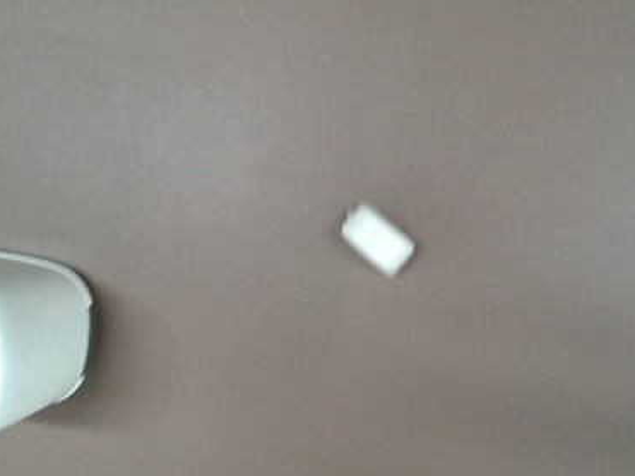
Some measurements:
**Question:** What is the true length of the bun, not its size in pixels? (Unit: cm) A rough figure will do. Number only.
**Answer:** 7

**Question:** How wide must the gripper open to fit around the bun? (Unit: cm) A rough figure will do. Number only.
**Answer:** 4

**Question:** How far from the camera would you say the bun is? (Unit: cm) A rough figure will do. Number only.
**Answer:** 58

